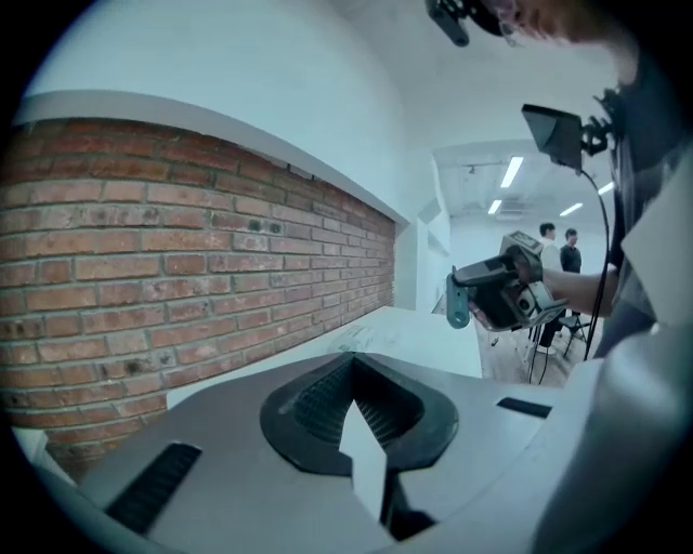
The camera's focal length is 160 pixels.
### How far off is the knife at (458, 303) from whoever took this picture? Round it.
Maybe 19 centimetres.

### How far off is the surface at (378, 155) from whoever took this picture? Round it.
Maybe 75 centimetres.

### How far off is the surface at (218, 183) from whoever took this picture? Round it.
Maybe 33 centimetres.

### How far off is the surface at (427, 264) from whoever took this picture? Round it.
Maybe 143 centimetres.

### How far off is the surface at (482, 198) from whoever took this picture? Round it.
Maybe 349 centimetres.

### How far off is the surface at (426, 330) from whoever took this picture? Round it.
Maybe 70 centimetres.

